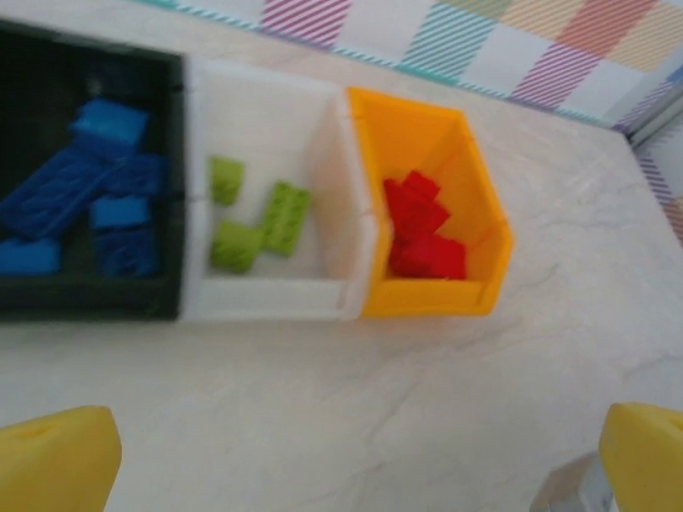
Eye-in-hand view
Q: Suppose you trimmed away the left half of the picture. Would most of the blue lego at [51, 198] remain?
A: No
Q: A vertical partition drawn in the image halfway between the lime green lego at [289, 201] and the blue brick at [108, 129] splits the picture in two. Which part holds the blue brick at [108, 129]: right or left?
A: Left
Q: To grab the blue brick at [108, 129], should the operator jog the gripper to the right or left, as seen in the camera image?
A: Left
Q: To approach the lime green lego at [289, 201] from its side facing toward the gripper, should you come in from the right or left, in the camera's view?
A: Right
